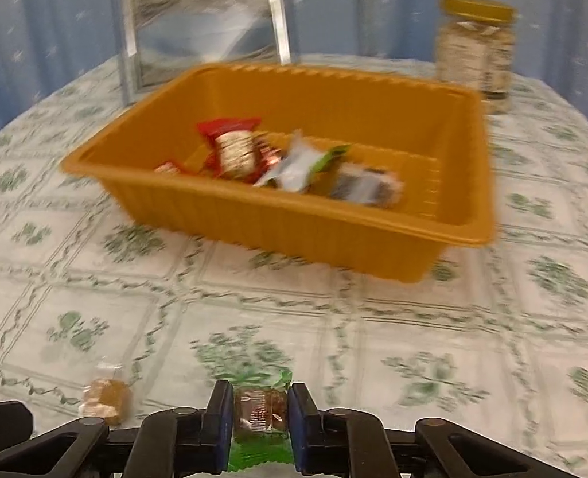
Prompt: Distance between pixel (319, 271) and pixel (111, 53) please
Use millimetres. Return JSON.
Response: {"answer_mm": 757}

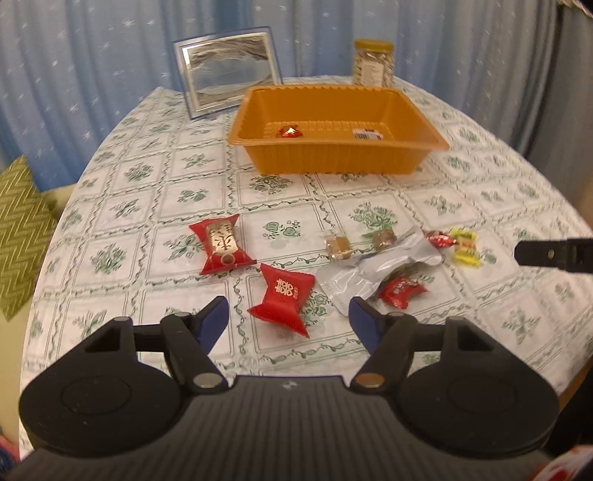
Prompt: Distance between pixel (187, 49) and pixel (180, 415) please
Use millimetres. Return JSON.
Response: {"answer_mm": 576}

